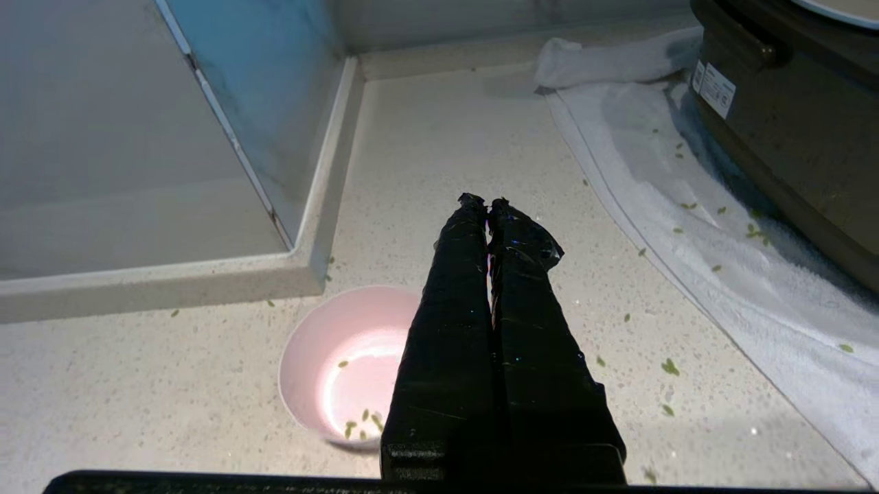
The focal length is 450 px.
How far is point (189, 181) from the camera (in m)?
0.320
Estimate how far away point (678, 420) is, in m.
0.294
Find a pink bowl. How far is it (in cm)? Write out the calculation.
Position in the image: (337, 361)
Edge pixels: (320, 436), (362, 288)
Apparent size = √((362 − 320)² + (436 − 288)²) = 154 px
Actual size ≈ 11.0 cm
Depth = focal length × actual size ÷ apparent size = 450 × 11.0 ÷ 154 = 32.1 cm
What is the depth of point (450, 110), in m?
0.591
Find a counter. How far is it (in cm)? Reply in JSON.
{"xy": [669, 366], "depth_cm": 31.9}
